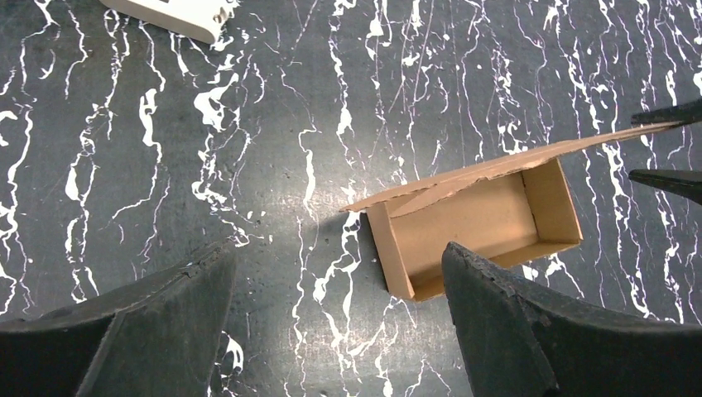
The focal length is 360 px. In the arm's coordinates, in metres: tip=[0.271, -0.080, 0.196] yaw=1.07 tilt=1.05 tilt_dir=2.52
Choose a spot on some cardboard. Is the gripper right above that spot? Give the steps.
Cardboard: at (493, 206)
Going straight down, the gripper lands at: (297, 252)
Error right in the picture ≈ 0.201 m
Error up in the picture ≈ 0.049 m
Picture right, in the arm's axes = (cos(yaw), sin(yaw)) = (cos(1.07), sin(1.07)) = (0.480, 0.877)
Picture up, in the arm's axes = (-sin(yaw), cos(yaw)) = (-0.877, 0.480)
Move = error right × picture right + error up × picture up = 0.201 × (0.480, 0.877) + 0.049 × (-0.877, 0.480) = (0.054, 0.200) m
Goal = tip + move = (0.271, -0.080) + (0.054, 0.200) = (0.325, 0.120) m
Distance to move = √(0.054² + 0.200²) = 0.207 m
Lined up (within 0.02 m)? 0.207 ≥ 0.02, so no
